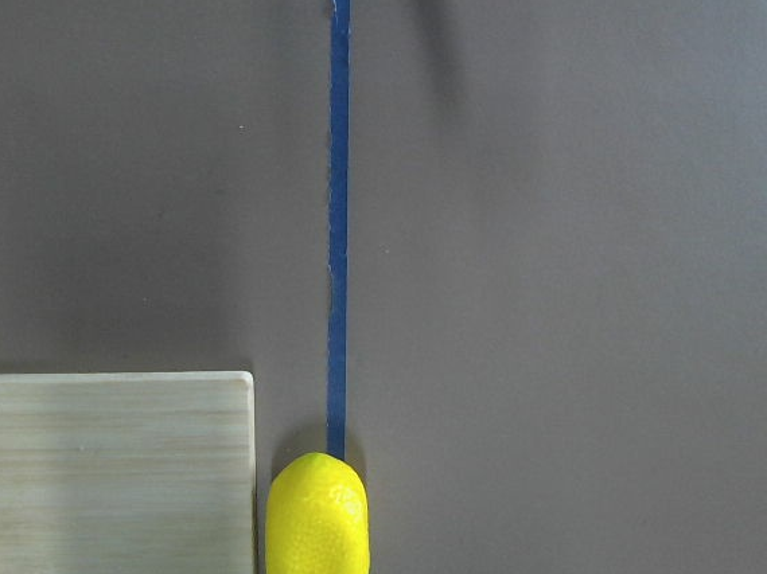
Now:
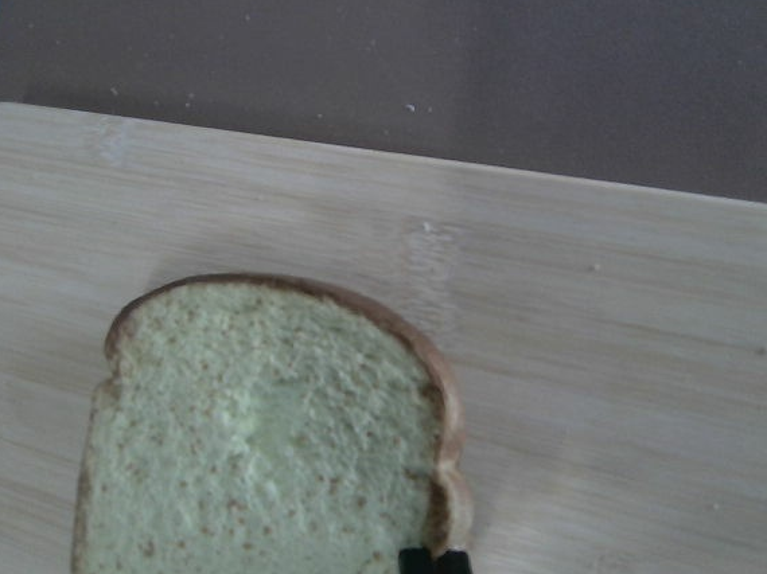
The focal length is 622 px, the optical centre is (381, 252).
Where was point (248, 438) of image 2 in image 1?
out of view
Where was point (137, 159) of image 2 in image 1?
out of view
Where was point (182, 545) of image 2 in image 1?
out of view
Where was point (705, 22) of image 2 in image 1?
[40, 280]
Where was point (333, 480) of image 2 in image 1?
out of view
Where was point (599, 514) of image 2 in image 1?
[23, 544]
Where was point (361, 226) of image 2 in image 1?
out of view
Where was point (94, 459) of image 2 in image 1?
out of view
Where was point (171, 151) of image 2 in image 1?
out of view
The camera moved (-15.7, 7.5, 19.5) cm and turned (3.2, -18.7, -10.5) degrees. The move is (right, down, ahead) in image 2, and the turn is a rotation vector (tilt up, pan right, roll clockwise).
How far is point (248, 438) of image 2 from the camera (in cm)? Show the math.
Same point in image 1: out of view, so can't triangulate
Depth ≈ 16.5 cm
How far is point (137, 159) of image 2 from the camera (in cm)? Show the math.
Same point in image 1: out of view, so can't triangulate
Depth ≈ 20.1 cm
